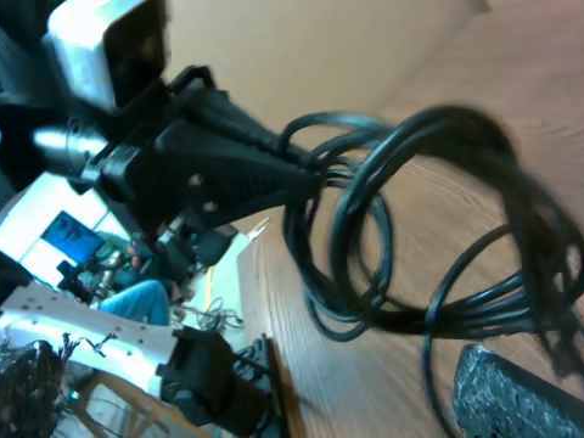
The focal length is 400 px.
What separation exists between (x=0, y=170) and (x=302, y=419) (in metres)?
0.41

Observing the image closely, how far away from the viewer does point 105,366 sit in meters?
0.41

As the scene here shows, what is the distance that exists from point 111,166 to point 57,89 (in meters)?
0.08

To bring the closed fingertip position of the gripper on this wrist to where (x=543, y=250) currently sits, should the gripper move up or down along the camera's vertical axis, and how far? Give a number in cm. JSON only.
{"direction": "up", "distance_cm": 2.4}

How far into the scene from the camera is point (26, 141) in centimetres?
25.1

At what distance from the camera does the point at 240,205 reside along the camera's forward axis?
0.21 m

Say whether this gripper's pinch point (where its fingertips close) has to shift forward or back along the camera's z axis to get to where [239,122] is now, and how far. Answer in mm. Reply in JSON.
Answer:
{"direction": "forward", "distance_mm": 101}

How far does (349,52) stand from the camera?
0.92 meters

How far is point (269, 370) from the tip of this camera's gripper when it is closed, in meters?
0.48

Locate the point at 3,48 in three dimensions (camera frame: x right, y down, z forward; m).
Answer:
(-0.157, -0.093, 0.202)

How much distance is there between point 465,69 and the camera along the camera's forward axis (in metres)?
0.77

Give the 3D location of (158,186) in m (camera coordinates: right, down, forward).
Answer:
(-0.069, -0.017, 0.201)

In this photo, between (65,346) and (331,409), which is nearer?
(65,346)

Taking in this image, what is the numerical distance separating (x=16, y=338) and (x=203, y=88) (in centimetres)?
36.1

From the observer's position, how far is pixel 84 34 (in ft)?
0.49

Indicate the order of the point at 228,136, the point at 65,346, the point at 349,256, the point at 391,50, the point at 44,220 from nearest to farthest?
the point at 349,256 < the point at 228,136 < the point at 65,346 < the point at 391,50 < the point at 44,220

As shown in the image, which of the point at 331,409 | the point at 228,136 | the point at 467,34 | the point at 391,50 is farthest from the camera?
the point at 391,50

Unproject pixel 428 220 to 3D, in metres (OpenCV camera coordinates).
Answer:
(0.186, 0.002, 0.552)

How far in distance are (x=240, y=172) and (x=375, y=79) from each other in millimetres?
844

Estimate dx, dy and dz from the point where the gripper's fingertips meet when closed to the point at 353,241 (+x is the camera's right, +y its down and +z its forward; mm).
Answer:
(26, -27, 37)

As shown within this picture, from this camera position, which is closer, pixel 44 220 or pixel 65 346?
pixel 65 346

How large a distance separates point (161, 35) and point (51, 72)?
0.271 ft

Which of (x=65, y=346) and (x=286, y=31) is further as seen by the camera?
(x=286, y=31)

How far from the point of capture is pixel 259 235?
38.80 inches

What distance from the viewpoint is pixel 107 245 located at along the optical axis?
11.130 feet

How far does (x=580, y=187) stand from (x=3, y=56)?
0.50 m

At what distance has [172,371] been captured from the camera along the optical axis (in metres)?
0.41
